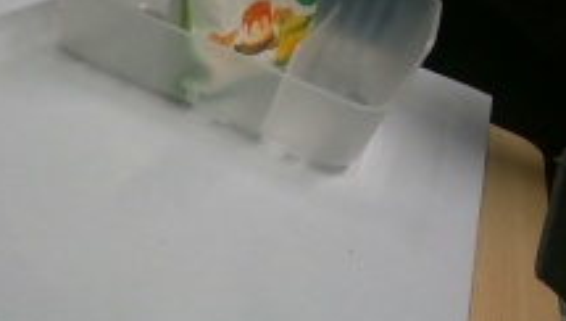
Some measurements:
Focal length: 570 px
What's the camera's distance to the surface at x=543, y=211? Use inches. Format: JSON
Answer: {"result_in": 17.7}
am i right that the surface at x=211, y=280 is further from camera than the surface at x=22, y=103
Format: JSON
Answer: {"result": false}
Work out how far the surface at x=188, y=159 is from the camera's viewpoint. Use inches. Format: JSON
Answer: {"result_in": 12.5}
